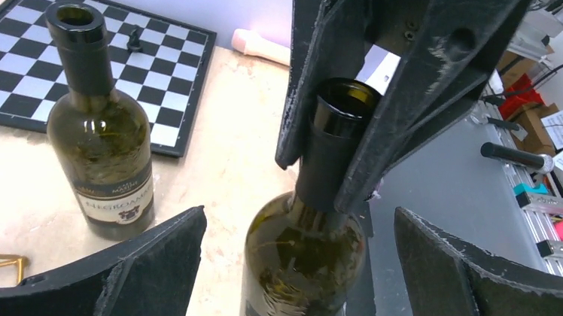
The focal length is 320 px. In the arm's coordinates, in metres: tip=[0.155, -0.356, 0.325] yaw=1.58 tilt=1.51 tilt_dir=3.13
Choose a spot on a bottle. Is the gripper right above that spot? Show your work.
Bottle: pixel (97, 130)
Spot straight below the gripper: (284, 237)
Offset right in the image ≈ -0.136 m
Offset up in the image ≈ 0.101 m
Image right, in the arm's axes = (cos(yaw), sin(yaw)) = (cos(1.58), sin(1.58)) = (-0.009, 1.000)
Image up, in the arm's axes = (-sin(yaw), cos(yaw)) = (-1.000, -0.009)
Move = offset right · image right + offset up · image up = -0.136 · (-0.009, 1.000) + 0.101 · (-1.000, -0.009) = (-0.100, -0.137) m
Goal = tip + move = (0.155, -0.356) + (-0.100, -0.137) = (0.055, -0.493) m
Distance to move = √((-0.100)² + (-0.137)²) = 0.170 m
Lined up (within 0.02 m)? 0.170 ≥ 0.02, so no
